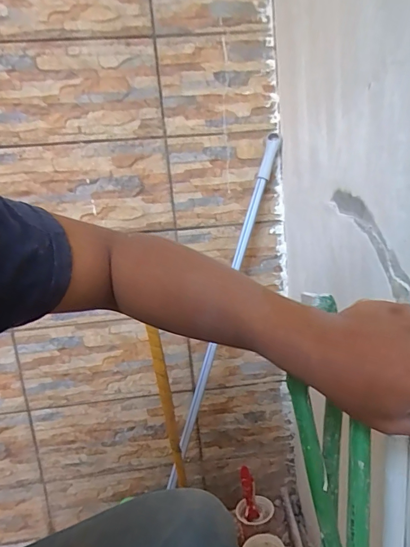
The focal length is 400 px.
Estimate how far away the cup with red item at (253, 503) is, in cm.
97.2
